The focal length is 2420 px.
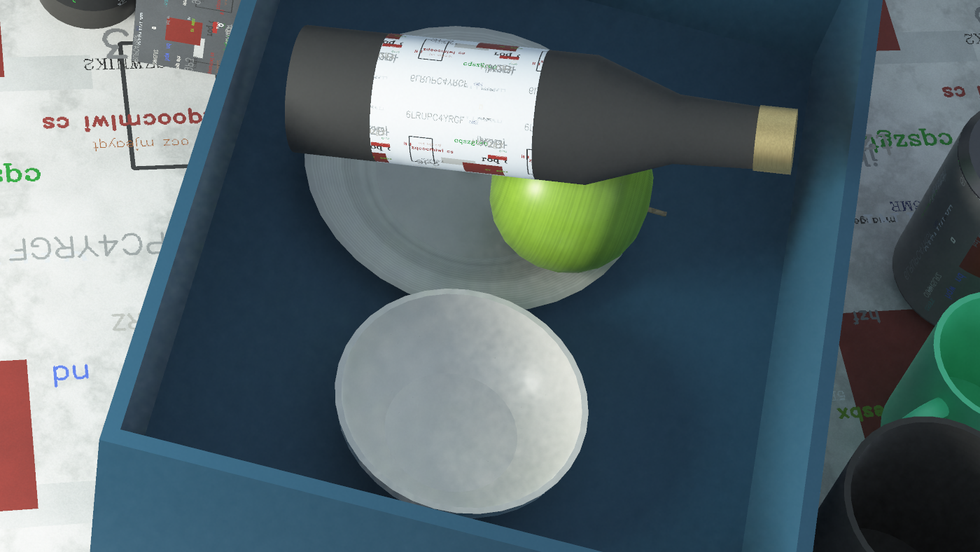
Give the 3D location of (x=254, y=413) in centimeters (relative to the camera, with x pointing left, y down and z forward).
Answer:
(11.1, 6.5, 114.2)

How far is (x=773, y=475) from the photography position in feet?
3.660

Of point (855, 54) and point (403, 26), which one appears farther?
point (403, 26)

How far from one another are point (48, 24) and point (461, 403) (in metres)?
0.298

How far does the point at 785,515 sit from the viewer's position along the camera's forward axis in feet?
3.484

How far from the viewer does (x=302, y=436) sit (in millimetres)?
1140

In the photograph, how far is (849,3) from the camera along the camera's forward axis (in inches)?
49.04

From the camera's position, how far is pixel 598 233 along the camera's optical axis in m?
1.148

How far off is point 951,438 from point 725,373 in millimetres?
148

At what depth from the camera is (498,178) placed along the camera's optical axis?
1.164 meters

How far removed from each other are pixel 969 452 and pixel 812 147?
0.220 metres

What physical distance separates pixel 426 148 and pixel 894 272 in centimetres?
28.2

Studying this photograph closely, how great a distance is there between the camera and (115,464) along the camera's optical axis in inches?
39.55

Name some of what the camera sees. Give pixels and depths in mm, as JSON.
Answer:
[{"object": "bottle", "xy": [511, 111], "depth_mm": 1089}]

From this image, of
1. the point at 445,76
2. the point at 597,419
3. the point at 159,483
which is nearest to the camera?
the point at 159,483

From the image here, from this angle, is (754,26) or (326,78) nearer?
(326,78)

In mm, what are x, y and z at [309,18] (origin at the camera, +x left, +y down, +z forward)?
(95, -135, 1272)

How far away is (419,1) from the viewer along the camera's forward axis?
1.291 metres
